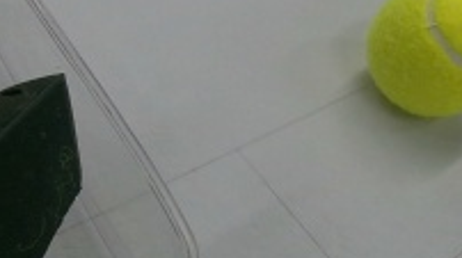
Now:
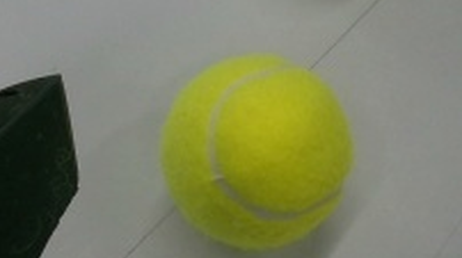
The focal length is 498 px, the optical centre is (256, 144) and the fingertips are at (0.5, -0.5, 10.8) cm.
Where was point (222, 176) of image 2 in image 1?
[436, 24]
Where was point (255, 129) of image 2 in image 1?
out of view
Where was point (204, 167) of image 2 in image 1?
[422, 19]
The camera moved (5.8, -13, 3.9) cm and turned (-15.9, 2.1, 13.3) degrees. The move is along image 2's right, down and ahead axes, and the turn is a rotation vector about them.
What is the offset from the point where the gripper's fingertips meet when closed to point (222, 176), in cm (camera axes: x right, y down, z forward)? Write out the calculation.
In image 1: (436, 24)
Lens distortion: small
Corrected for the turn = (436, 24) rotated by (15.9, -2.1, -13.3) degrees = (384, -176)
Shift in y = -176 - 176 = -352 px
Pixels from centre = -176 - 144 = -320 px
Depth = (focal length * move down - pixels from centre * move ahead) / shift = (498 * (-13) - (-320) * 3.9) / (-352) = (-6474 - (-1248)) / (-352) = -5226 / (-352) = 14.8 cm
Right of the camera = (x - centre x) * depth / focal length = (222 - 256) * 14.8 / 498 = -1.0 cm
Down from the camera = (y - centre y) * depth / focal length = (176 - 144) * 14.8 / 498 = 1.0 cm
From the fingertips = (right, down, depth) - fingertips = (-1.0, 1.0, 14.8) - (0.5, -0.5, 10.8) = (-1.5, 1.5, 4.0) cm
Is that point where the fingertips would close? no
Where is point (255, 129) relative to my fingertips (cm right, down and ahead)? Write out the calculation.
In image 1: out of view, so can't triangulate
Depth ≈ 14.7 cm
Right of the camera = (x - centre x) * depth / focal length = (255 - 256) * 14.7 / 498 = 0.0 cm
Down from the camera = (y - centre y) * depth / focal length = (129 - 144) * 14.7 / 498 = -0.4 cm
From the fingertips = (right, down, depth) - fingertips = (0.0, -0.4, 14.7) - (0.5, -0.5, 10.8) = (-0.5, 0.1, 3.9) cm
Is that point where the fingertips would close? no
